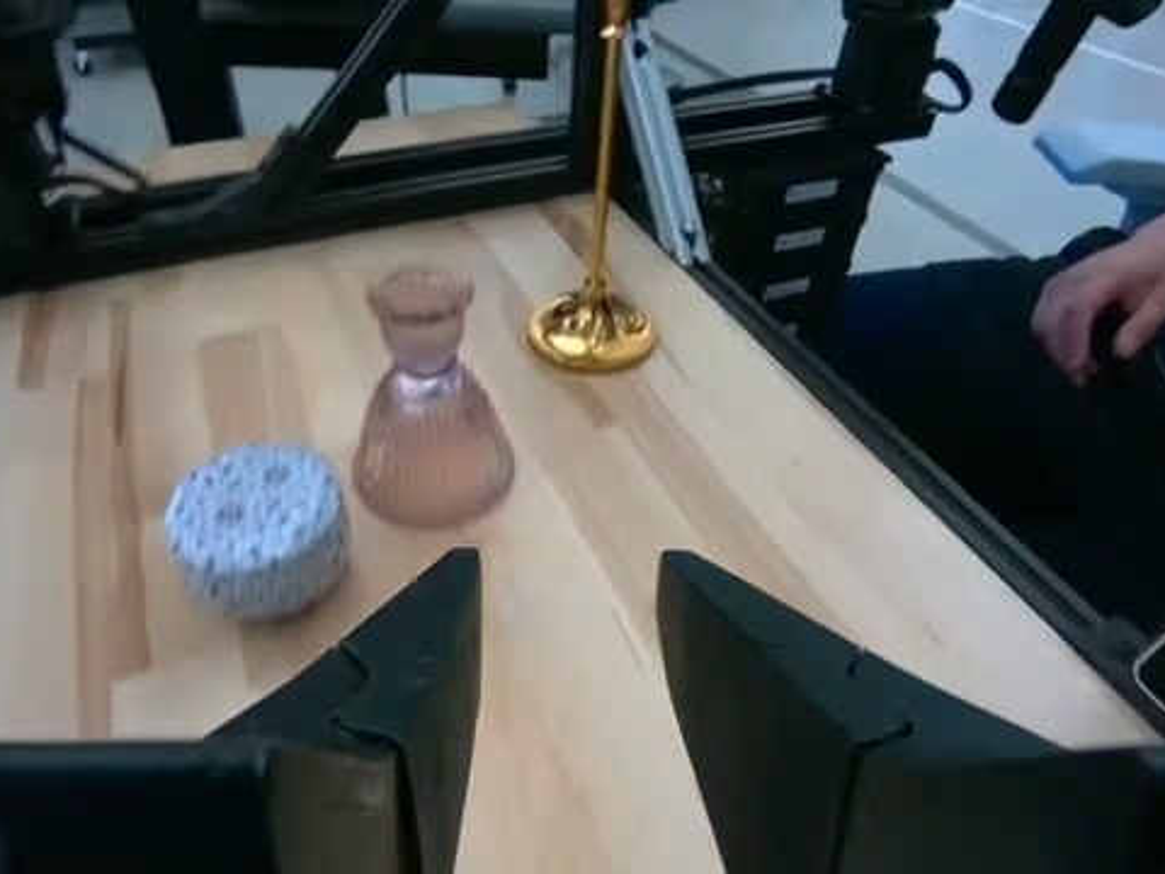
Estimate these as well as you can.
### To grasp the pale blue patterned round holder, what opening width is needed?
approx. 5.9 cm

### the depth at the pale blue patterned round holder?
approx. 27.2 cm

